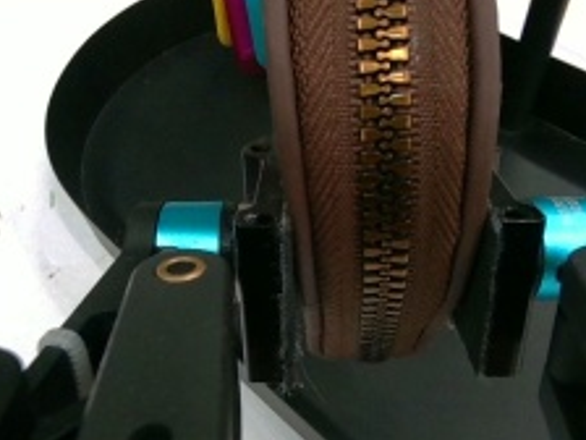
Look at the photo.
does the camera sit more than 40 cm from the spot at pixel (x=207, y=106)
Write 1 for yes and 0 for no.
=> 0
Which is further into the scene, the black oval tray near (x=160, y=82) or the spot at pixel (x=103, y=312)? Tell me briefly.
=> The black oval tray near (x=160, y=82).
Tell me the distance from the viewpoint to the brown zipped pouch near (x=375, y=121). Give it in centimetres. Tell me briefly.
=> The brown zipped pouch near (x=375, y=121) sits about 8 cm away.
